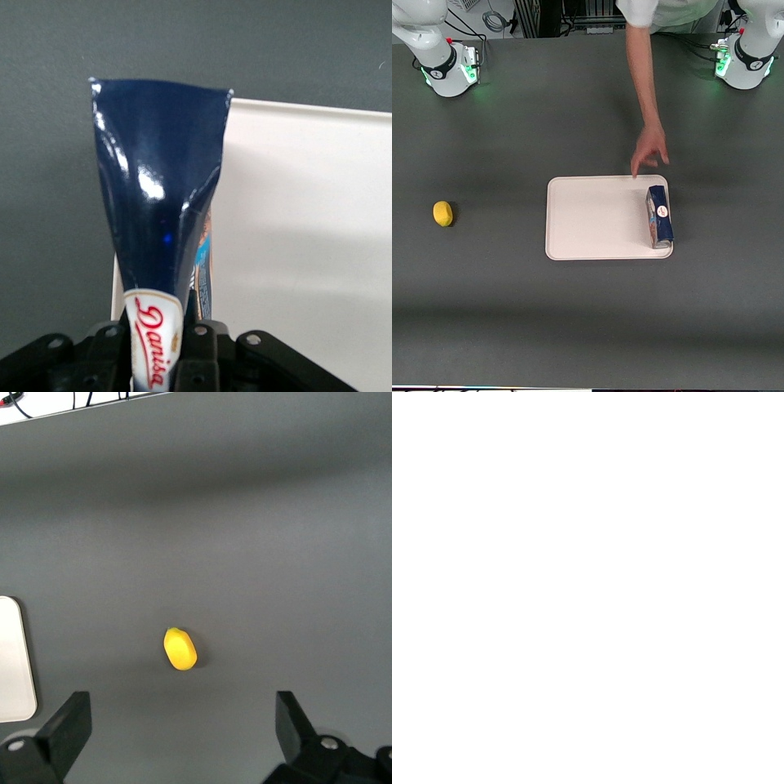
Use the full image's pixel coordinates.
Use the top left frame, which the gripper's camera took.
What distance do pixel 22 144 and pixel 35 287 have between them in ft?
0.368

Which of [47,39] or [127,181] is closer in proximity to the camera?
[127,181]

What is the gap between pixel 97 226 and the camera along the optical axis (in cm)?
24.4

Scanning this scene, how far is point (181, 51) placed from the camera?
24.0 cm

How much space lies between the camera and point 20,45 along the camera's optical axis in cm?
23.4

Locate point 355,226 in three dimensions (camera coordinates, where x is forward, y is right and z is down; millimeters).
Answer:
(240, 118, 22)

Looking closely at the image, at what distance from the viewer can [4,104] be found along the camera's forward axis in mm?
235

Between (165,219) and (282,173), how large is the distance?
0.518ft

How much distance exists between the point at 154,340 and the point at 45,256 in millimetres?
175

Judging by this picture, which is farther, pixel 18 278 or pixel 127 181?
pixel 18 278

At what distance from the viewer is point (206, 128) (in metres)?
0.101

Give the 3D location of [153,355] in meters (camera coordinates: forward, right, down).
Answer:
(0.103, -0.014, 0.053)

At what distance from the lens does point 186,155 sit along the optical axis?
0.100 m

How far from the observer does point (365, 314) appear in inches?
9.56

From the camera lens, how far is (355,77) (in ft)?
0.818

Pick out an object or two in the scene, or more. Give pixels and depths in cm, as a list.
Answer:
- pale tray (329,244): 23.9 cm
- dark-blue cookie box (158,180): 9.7 cm

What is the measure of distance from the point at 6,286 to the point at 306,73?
28.7 centimetres
